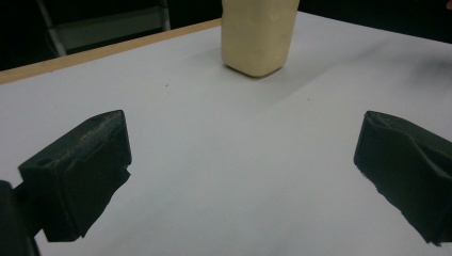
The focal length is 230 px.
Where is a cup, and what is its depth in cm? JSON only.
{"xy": [259, 34], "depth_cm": 28.7}
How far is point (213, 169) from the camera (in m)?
0.203
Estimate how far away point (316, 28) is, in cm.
52.3
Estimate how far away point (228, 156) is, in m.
0.215
